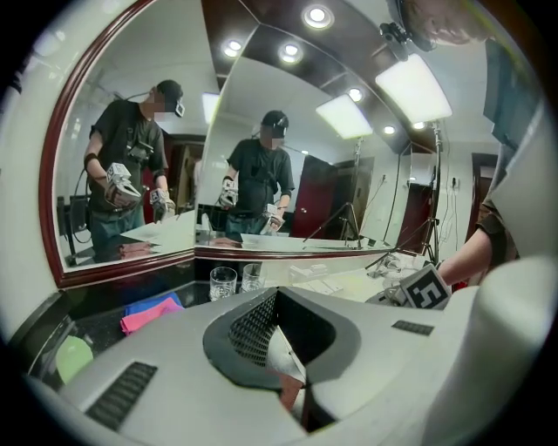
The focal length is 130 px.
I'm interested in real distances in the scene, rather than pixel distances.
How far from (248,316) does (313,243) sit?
47.61 inches

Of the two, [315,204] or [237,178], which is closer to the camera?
[237,178]

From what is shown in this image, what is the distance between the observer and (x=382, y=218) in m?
1.328

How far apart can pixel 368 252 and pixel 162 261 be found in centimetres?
102.0

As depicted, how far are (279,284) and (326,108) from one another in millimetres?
1156

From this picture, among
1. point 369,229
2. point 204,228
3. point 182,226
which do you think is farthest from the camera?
point 369,229

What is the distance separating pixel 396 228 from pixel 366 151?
1.160m

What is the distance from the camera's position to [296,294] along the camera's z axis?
0.091 meters

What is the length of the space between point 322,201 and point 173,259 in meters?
2.139

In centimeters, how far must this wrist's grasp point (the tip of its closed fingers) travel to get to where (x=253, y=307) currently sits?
4.2

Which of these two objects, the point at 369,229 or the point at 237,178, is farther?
the point at 369,229

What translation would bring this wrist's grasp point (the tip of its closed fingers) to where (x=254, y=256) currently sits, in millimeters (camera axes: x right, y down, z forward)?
(-87, 74, 339)

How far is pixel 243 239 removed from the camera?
37.20 inches

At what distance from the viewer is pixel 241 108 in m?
1.328

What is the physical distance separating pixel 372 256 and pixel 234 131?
2.072 meters

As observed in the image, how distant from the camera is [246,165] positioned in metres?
0.956

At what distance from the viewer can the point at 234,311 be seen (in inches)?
2.65

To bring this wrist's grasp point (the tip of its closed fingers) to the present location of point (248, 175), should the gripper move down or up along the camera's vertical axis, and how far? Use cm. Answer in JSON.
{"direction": "up", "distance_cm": 40.5}

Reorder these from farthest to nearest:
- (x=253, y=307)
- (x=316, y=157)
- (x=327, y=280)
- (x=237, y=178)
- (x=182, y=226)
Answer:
(x=316, y=157) → (x=237, y=178) → (x=327, y=280) → (x=182, y=226) → (x=253, y=307)

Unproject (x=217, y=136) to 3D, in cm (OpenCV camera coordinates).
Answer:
(-77.9, -111.5, 147.4)

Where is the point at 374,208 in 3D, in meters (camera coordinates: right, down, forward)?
(1.236, -0.151, 1.432)

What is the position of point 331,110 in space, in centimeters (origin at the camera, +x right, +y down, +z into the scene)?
(40.2, -80.7, 74.7)

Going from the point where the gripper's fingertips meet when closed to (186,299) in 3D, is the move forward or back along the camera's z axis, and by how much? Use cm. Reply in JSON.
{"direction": "forward", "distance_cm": 19.6}

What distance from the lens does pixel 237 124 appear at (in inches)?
60.43

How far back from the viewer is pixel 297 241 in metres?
1.169

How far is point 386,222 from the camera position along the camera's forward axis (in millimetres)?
1279

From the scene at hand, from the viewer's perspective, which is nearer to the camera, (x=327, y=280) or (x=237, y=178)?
(x=327, y=280)
